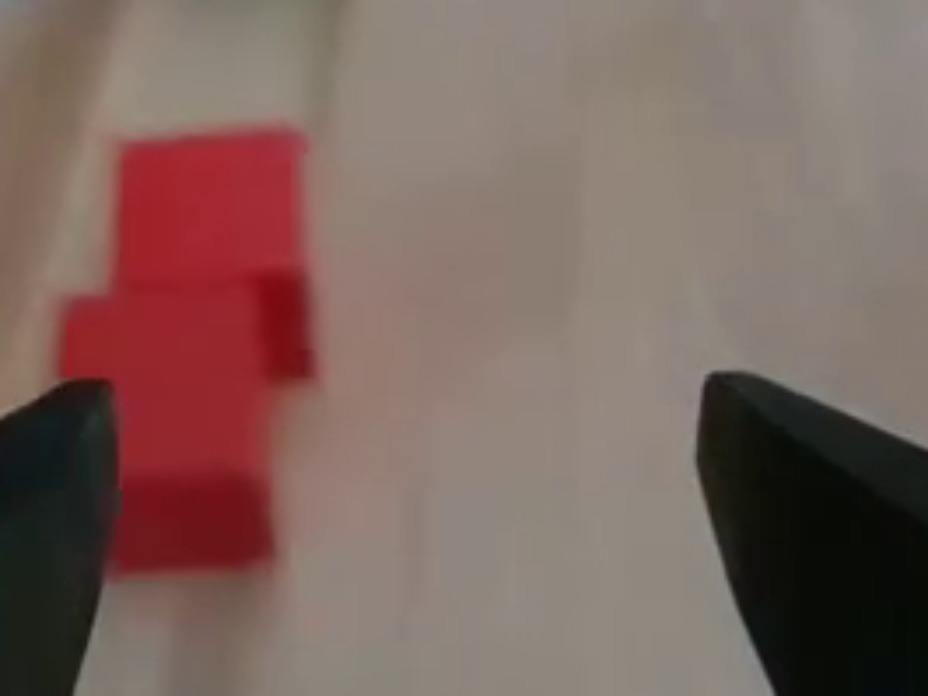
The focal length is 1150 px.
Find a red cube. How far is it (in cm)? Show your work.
Pixel: (208, 187)
Opposite edges: (116, 262), (305, 253)
Apparent size = sqrt((305 - 116)**2 + (262 - 253)**2) = 189 px
Physical size ~ 2.7 cm
Distance = focal length * physical size / apparent size = 1150 * 2.7 / 189 = 16.4 cm
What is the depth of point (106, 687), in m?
0.153
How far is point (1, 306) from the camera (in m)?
0.196
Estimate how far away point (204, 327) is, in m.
0.156
